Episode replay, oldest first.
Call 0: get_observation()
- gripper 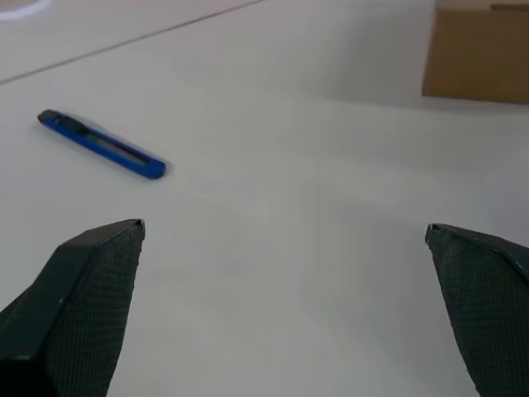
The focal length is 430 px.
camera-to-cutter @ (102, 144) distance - 0.269 m
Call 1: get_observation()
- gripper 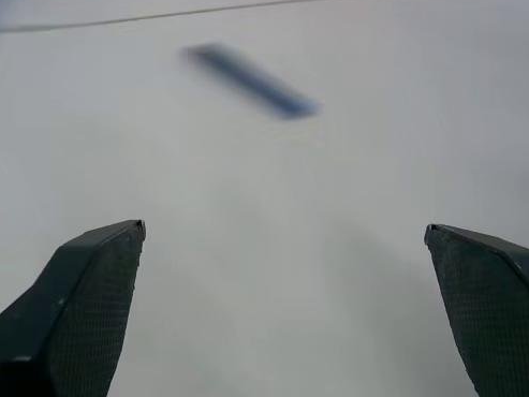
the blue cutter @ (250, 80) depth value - 0.294 m
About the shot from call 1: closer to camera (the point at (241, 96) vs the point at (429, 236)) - The point at (429, 236)
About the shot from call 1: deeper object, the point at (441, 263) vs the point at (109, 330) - The point at (441, 263)
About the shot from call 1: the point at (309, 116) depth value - 0.263 m
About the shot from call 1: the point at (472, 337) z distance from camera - 0.081 m
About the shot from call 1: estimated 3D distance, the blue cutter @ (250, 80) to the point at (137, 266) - 0.219 m
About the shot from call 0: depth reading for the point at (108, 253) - 0.078 m
